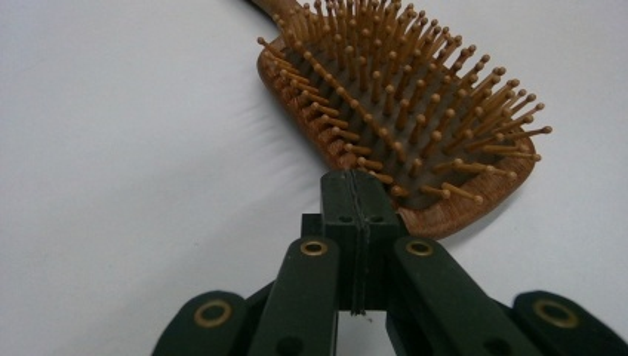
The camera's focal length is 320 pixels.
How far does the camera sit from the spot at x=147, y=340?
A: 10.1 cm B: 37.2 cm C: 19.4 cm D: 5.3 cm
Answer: A
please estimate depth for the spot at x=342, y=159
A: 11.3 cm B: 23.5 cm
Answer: A
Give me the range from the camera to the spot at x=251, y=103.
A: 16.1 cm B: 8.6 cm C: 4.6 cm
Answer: A
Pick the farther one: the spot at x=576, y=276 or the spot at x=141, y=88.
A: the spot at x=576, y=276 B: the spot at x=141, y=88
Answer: B
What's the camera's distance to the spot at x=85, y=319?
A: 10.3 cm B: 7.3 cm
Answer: A
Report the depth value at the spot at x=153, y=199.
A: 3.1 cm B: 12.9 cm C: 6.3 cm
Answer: B
